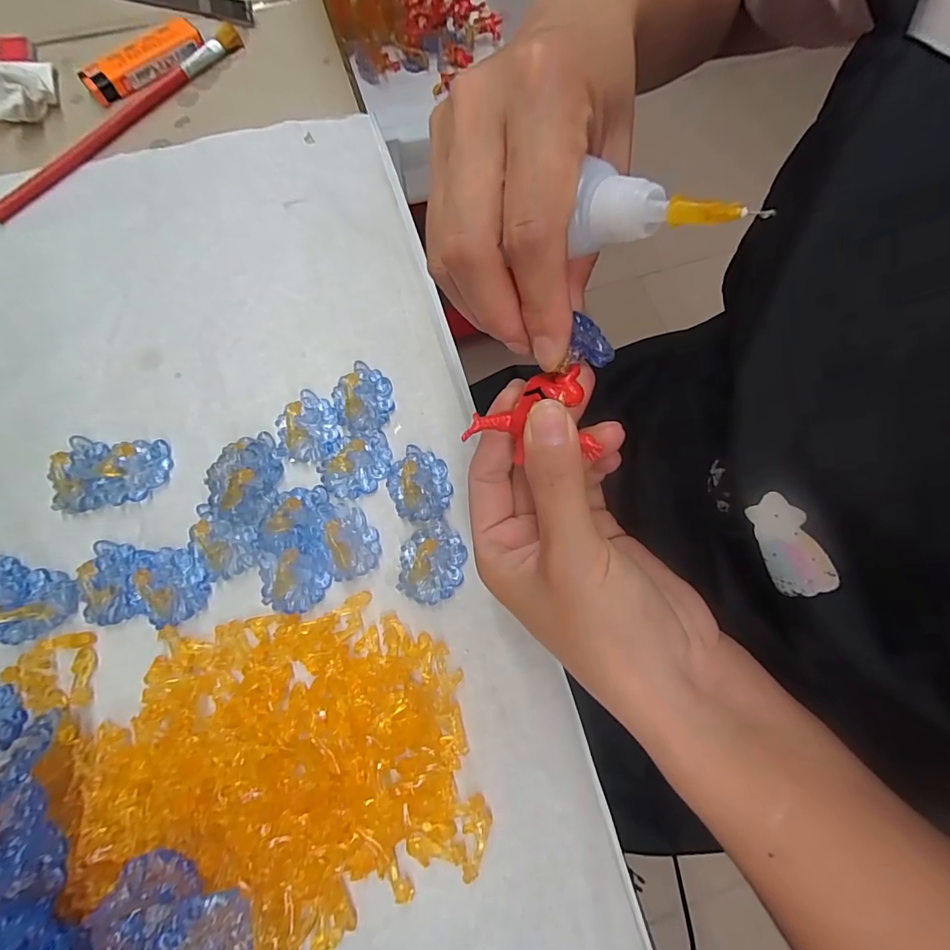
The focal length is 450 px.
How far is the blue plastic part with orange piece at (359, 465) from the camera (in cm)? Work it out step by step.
Endpoints: (321, 480), (392, 454)
Actual size ≈ 3.8 cm
Size in the image = √((392 − 321)² + (480 − 454)²) = 76 px
Distance from the camera = focal length × actual size / size in the image = 450 × 3.8 / 76 = 22.5 cm
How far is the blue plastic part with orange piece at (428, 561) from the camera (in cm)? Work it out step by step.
Endpoints: (433, 519), (433, 605)
Actual size ≈ 4.1 cm
Size in the image = 605 − 519 = 86 px
Distance from the camera = focal length × actual size / size in the image = 450 × 4.1 / 86 = 21.5 cm
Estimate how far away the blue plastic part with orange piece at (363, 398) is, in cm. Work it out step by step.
Endpoints: (361, 361), (361, 433)
Actual size ≈ 3.8 cm
Size in the image = 433 − 361 = 72 px
Distance from the camera = focal length × actual size / size in the image = 450 × 3.8 / 72 = 23.8 cm
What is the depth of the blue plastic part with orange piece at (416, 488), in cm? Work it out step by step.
Endpoints: (413, 444), (413, 522)
Actual size ≈ 3.9 cm
Size in the image = 522 − 444 = 78 px
Distance from the camera = focal length × actual size / size in the image = 450 × 3.9 / 78 = 22.5 cm
